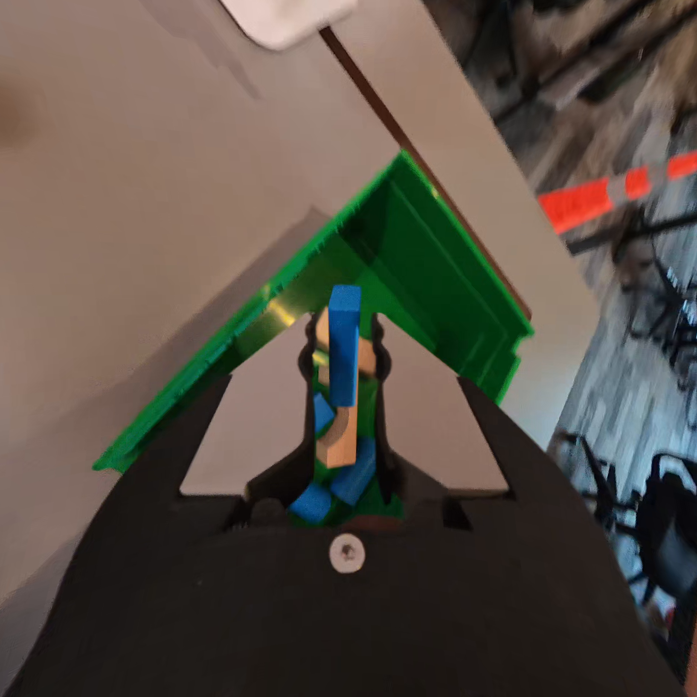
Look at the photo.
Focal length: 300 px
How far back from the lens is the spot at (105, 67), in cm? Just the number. 22.8
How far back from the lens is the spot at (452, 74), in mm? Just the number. 403
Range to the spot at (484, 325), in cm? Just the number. 32.4
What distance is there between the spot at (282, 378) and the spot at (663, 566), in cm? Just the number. 208.6
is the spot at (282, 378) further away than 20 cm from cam No.
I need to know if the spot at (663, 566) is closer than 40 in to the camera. No.
